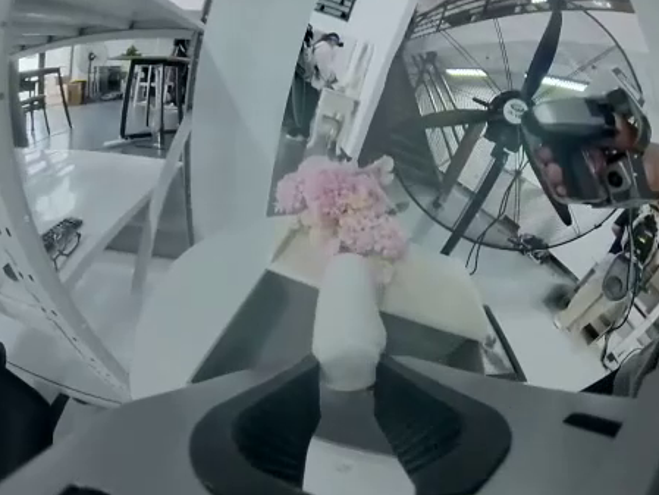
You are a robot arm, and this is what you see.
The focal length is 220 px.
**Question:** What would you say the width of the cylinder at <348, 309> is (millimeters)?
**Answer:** Probably around 35 millimeters.

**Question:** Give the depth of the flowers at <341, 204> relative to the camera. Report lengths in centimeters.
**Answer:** The depth is 21.1 centimeters.

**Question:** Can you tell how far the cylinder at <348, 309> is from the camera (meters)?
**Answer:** 0.112 meters, roughly.

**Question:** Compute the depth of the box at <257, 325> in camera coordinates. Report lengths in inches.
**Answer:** It's about 8.2 inches away.

